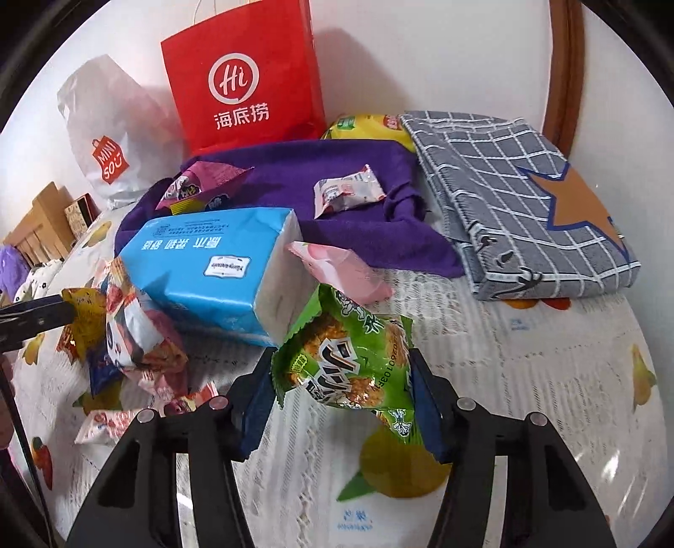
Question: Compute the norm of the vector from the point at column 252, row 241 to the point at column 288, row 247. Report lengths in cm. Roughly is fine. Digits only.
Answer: 2

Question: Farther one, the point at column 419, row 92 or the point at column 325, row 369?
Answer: point at column 419, row 92

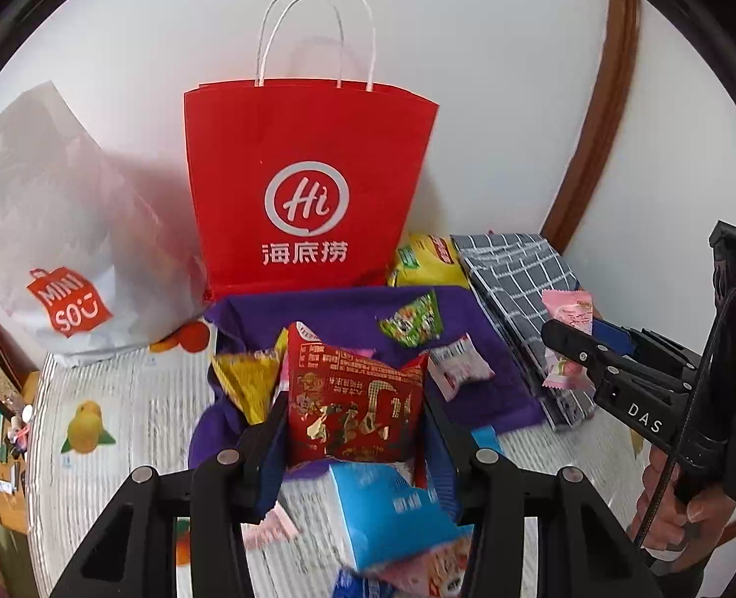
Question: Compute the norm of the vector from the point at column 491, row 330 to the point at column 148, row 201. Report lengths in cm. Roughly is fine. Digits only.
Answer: 49

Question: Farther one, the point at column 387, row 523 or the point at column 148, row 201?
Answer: point at column 148, row 201

